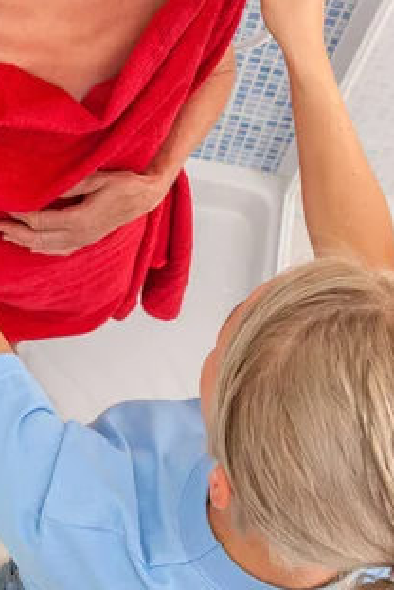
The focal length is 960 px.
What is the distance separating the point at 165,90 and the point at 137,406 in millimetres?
351

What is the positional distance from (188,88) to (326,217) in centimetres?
25

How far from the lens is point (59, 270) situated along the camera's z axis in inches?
50.5

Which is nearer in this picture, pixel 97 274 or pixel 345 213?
pixel 345 213

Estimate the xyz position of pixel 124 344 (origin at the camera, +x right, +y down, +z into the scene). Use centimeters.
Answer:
(-13, 9, 178)

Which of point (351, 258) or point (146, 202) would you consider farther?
point (146, 202)

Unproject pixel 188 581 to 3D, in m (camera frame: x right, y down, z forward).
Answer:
(-0.01, 0.24, 0.85)

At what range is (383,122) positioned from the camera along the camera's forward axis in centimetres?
167

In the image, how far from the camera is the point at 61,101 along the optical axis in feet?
3.42

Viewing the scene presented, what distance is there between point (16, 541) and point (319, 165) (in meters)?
0.48

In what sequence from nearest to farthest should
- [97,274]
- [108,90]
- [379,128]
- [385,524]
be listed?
[385,524] < [108,90] < [97,274] < [379,128]

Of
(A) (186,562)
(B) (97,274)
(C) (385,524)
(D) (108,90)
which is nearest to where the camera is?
(C) (385,524)

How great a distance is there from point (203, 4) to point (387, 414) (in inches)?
20.8

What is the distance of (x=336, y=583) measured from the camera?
32.7 inches

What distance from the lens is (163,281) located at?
1531 millimetres

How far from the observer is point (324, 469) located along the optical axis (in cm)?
70

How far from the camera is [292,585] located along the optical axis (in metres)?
0.85

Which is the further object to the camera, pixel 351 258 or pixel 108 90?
pixel 108 90

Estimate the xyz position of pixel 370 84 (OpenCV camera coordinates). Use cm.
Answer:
(30, -36, 163)

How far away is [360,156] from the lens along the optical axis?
100 cm

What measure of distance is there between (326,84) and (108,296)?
0.53m

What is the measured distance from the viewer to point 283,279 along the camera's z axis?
29.7 inches

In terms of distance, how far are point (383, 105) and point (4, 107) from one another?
32.3 inches
